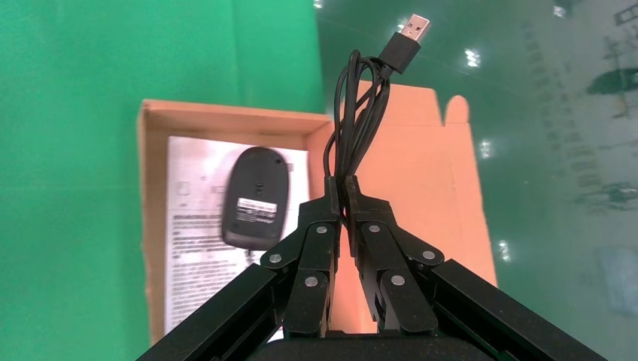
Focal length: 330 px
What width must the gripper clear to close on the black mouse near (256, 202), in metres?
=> 0.059 metres
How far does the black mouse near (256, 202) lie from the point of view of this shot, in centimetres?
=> 31.1 centimetres
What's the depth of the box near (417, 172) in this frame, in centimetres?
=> 37.7 centimetres
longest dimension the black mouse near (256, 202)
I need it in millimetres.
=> 99 millimetres
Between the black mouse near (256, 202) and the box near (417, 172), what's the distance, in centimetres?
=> 18.7 centimetres
